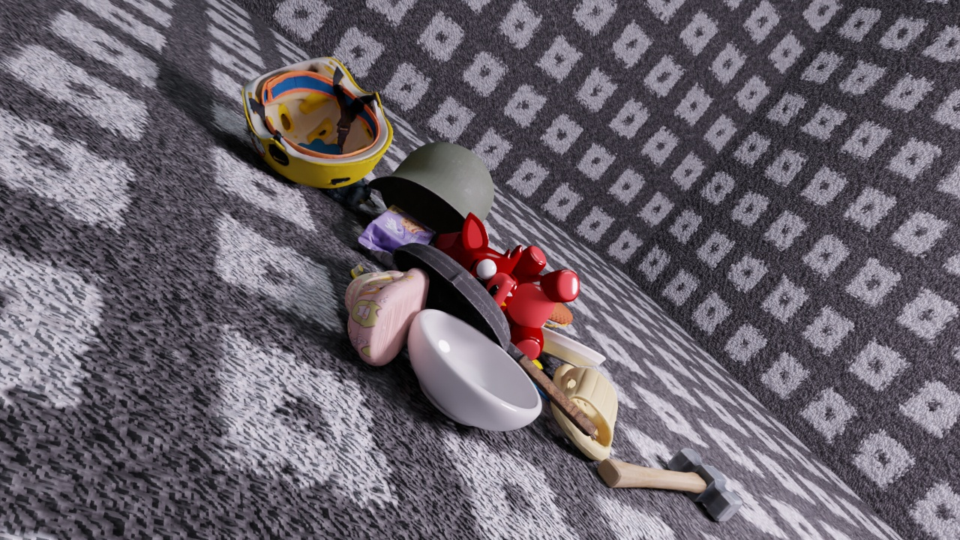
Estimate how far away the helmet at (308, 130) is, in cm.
110.6
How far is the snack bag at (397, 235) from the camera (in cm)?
111.3
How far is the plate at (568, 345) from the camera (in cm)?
116.5
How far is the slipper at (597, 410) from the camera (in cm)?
101.9
